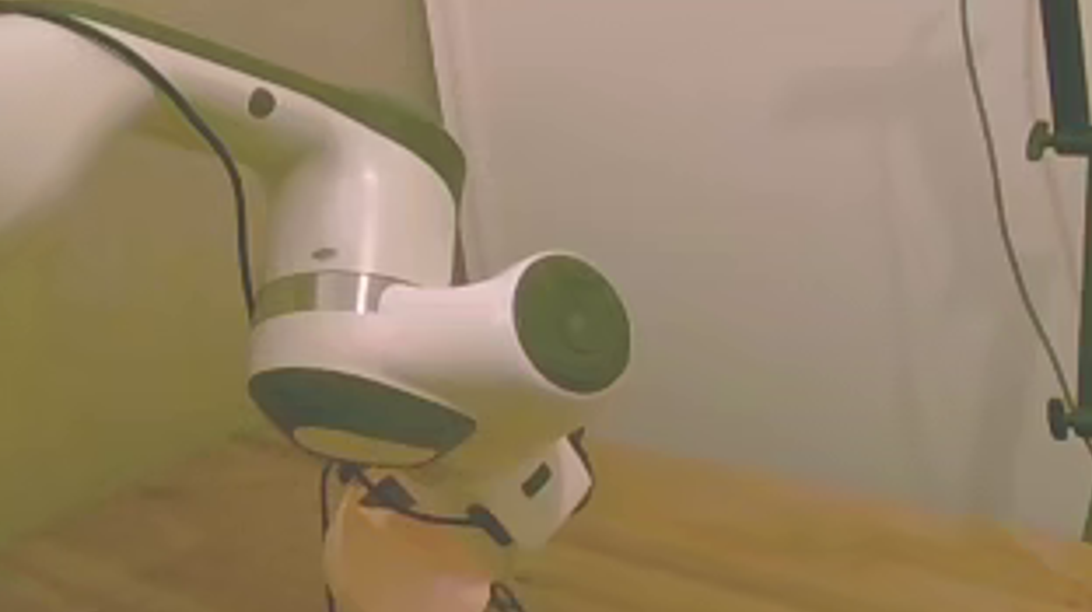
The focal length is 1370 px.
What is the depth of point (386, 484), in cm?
87.6
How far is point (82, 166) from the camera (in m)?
0.530
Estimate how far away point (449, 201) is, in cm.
69.1
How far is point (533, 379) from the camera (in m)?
0.626
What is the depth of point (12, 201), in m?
0.496
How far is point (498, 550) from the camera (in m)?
0.808
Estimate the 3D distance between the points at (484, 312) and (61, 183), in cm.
20.0
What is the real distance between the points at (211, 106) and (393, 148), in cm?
9.7
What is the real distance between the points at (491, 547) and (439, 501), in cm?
4.2
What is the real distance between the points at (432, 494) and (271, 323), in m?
0.223
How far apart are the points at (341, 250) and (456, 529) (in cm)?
25.5
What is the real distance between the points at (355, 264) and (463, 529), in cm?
24.7
